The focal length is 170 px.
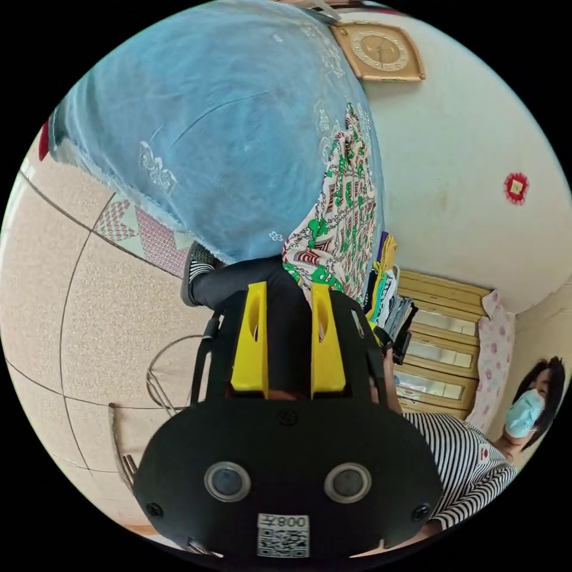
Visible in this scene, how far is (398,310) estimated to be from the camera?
1145 mm

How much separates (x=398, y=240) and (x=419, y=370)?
1.474 metres

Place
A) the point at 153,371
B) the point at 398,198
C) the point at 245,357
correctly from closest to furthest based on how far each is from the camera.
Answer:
the point at 245,357
the point at 153,371
the point at 398,198

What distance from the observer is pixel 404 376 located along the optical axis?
1.492 meters

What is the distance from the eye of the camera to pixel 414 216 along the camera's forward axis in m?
1.095

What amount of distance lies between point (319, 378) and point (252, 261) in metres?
0.356

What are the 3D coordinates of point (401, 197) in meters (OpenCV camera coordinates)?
(0.882, -0.723, 1.000)

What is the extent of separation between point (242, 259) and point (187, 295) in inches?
13.70

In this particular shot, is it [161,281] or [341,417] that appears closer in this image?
[341,417]

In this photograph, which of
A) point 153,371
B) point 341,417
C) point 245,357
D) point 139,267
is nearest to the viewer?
point 341,417

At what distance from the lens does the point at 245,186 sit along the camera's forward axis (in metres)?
0.192

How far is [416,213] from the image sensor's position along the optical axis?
41.80 inches

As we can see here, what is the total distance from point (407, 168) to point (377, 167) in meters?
0.381

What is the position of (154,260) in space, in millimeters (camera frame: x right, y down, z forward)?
(-510, -116, 509)

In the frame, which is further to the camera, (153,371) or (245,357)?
(153,371)

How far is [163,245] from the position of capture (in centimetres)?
52.2

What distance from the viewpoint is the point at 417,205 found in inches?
38.82

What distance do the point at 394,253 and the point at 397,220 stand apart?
0.324m

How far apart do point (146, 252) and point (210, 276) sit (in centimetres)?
28.8

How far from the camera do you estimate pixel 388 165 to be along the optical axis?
2.641 feet

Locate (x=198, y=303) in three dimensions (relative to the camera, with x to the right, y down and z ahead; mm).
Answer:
(-356, 52, 608)

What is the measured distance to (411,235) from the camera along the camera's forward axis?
131.4cm

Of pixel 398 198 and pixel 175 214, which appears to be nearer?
pixel 175 214
